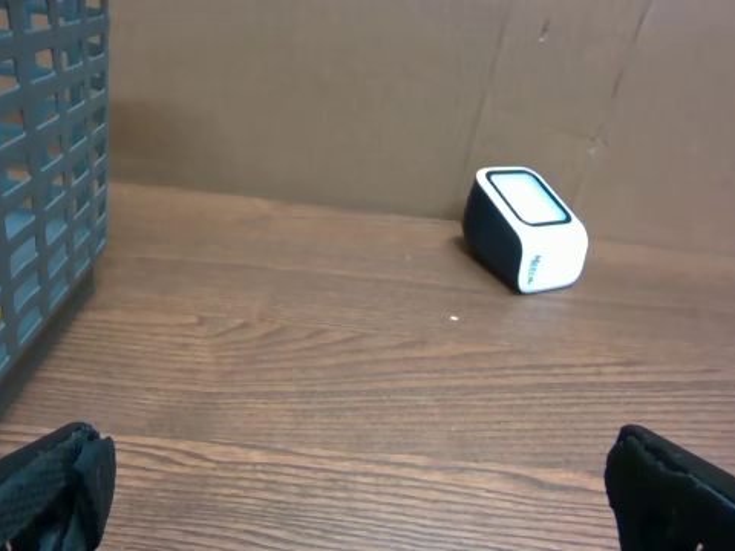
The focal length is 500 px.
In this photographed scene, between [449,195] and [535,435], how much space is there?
1.175 feet

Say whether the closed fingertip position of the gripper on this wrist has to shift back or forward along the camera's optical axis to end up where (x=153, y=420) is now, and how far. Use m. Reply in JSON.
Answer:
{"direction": "forward", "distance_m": 0.202}

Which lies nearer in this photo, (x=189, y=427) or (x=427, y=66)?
(x=189, y=427)

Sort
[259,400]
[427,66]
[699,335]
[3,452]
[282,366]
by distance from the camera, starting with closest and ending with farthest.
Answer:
[3,452] → [259,400] → [282,366] → [699,335] → [427,66]

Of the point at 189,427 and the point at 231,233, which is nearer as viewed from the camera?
the point at 189,427

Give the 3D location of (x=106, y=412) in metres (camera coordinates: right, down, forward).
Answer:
(-0.160, 0.084, 0.295)

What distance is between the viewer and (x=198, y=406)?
31.3cm

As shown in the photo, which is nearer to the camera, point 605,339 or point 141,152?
point 605,339

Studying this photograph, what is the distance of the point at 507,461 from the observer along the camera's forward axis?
317mm

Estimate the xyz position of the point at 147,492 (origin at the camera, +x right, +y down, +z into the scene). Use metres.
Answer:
(-0.117, 0.115, 0.257)

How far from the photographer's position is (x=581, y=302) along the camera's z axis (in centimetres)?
50.7

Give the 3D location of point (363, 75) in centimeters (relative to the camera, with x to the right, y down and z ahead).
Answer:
(-0.5, -22.3, 55.5)

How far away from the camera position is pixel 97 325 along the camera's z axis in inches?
14.28

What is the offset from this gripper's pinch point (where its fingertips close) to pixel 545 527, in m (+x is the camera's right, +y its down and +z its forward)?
(0.105, 0.107, 0.185)

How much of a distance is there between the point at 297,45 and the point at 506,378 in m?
0.41

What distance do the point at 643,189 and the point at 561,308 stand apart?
0.832 ft

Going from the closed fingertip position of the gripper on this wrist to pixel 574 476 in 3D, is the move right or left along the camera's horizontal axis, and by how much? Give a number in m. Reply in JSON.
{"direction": "right", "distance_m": 0.135}

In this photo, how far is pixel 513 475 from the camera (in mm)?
308

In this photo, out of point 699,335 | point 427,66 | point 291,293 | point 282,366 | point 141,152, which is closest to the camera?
point 282,366

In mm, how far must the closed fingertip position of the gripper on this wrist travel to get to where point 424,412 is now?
258

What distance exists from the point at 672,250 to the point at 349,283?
456 millimetres

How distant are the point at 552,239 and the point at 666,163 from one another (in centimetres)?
24.9

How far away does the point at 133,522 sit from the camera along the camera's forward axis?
0.24 meters

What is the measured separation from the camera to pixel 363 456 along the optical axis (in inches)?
11.87

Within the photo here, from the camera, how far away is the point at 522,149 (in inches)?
23.75

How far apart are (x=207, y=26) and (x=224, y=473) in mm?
465

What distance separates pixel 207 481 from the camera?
269 mm
